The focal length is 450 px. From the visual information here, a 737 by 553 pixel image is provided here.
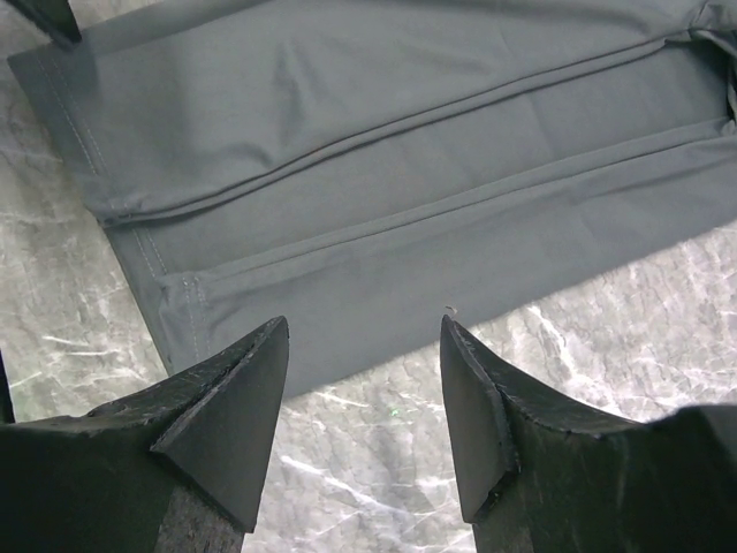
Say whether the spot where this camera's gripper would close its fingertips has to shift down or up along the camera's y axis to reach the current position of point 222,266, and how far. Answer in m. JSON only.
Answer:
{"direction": "up", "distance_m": 0.023}

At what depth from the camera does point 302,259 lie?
0.871 feet

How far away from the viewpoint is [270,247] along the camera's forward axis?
0.866 feet

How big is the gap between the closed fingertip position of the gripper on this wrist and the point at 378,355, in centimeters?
12.4

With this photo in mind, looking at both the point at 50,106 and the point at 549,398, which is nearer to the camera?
the point at 549,398

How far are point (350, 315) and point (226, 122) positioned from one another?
0.133 meters

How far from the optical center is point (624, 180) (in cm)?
28.6

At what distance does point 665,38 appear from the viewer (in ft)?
0.943

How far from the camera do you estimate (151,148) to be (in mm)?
258

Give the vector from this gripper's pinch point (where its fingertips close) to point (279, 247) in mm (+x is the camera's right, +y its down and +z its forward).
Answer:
(-52, -34, 115)

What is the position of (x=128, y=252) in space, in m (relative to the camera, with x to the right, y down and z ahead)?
(-0.142, -0.012, 0.256)

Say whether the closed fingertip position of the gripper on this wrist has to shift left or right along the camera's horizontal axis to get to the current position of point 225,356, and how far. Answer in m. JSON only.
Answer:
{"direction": "left", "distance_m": 0.031}

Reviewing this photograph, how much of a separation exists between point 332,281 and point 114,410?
7.59 inches

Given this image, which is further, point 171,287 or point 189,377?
point 171,287

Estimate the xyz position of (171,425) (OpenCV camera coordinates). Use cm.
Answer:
(-3.2, 2.3, 7.0)

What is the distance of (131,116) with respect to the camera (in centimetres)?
25.7

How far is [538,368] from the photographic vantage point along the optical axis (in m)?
0.279

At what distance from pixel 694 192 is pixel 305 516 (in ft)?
1.038

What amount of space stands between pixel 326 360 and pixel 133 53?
0.686ft

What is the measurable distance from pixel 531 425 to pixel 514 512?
0.055 ft

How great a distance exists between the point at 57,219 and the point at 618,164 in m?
0.338

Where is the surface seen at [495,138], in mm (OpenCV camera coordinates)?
(72, -83, 277)

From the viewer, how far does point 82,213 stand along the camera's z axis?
0.833 ft

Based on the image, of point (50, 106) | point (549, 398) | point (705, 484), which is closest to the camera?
point (705, 484)

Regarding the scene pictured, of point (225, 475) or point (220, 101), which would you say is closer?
point (225, 475)

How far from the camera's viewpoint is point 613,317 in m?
0.284

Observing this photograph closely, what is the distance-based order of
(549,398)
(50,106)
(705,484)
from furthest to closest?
1. (50,106)
2. (549,398)
3. (705,484)
